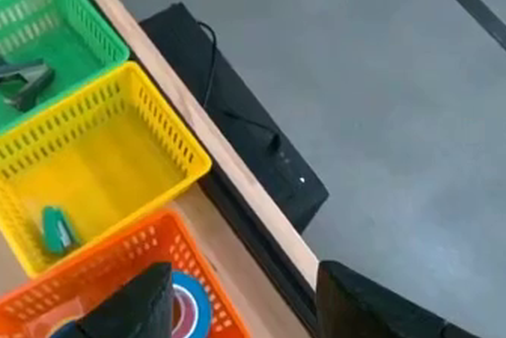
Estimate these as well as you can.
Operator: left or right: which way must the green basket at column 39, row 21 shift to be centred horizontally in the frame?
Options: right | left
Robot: right
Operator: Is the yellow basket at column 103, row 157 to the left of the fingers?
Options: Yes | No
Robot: Yes
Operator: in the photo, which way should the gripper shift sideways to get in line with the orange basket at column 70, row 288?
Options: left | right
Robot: left
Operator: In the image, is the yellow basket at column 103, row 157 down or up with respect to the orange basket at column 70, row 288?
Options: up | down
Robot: up
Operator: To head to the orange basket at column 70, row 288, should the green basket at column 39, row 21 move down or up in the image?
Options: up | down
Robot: down
